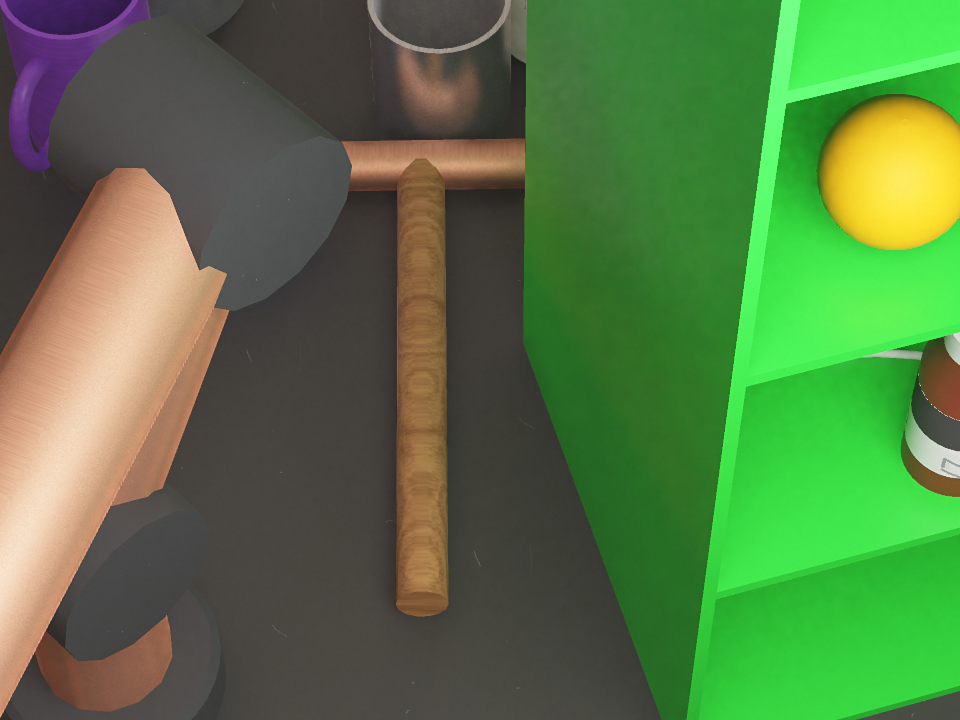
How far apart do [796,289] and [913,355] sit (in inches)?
7.35

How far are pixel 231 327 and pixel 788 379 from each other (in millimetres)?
341

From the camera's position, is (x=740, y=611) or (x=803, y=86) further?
(x=740, y=611)

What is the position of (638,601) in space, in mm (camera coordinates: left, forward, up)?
(-73, 1191, -111)

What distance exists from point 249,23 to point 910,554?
0.482m

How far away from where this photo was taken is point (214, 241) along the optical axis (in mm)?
953

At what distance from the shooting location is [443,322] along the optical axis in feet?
4.297

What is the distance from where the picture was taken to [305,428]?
1.297m

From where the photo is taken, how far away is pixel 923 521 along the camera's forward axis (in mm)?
1074

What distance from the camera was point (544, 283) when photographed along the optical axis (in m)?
1.227

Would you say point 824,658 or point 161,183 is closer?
point 161,183

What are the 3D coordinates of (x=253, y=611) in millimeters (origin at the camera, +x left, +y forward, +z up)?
(109, 1239, -121)

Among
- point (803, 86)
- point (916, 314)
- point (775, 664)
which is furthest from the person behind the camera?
point (775, 664)

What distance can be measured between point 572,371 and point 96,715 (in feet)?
0.886

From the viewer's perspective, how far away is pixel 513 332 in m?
1.329

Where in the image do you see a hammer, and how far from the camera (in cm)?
(426, 334), 129.7 cm

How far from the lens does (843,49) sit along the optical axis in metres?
0.801

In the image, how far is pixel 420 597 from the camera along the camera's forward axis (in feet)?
4.004
